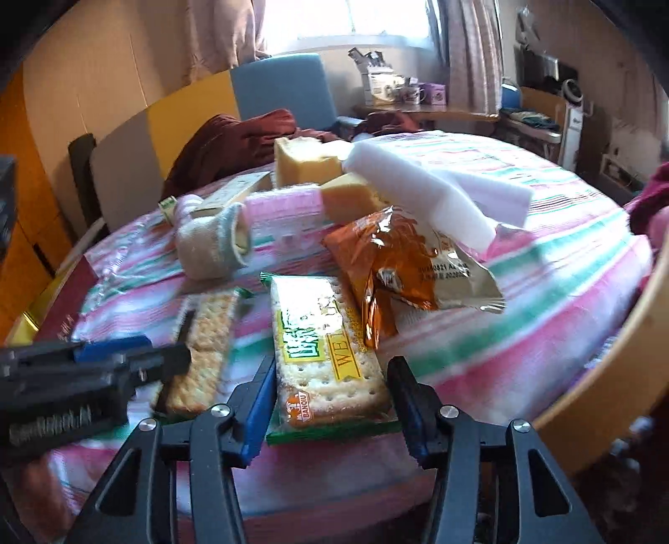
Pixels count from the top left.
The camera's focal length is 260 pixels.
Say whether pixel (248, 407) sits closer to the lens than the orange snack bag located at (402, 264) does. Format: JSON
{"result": true}

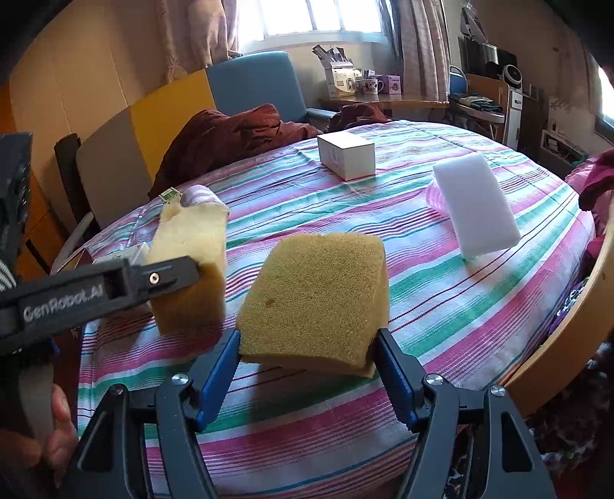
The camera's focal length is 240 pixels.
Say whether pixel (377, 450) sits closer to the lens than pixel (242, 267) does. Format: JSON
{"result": true}

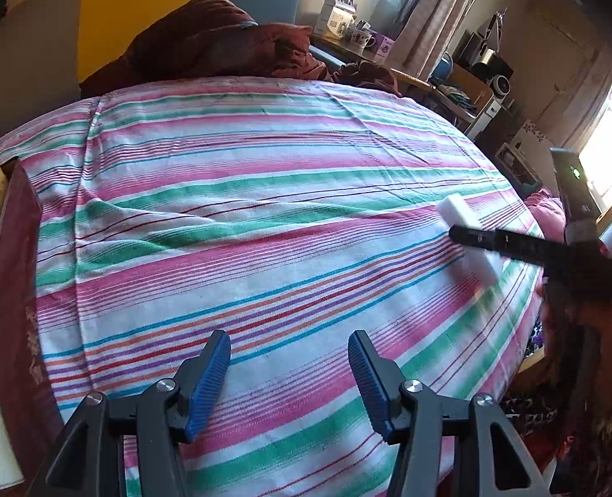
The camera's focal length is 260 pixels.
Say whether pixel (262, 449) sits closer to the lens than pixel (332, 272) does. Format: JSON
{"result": true}

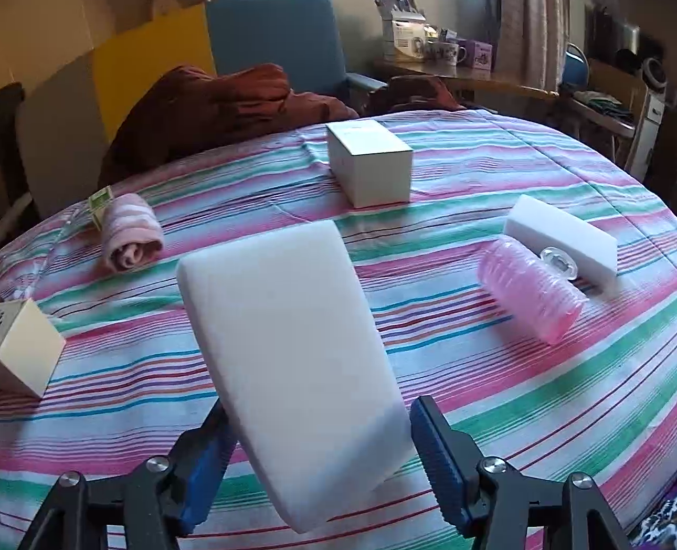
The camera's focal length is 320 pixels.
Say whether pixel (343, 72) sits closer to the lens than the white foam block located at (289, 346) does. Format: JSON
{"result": false}

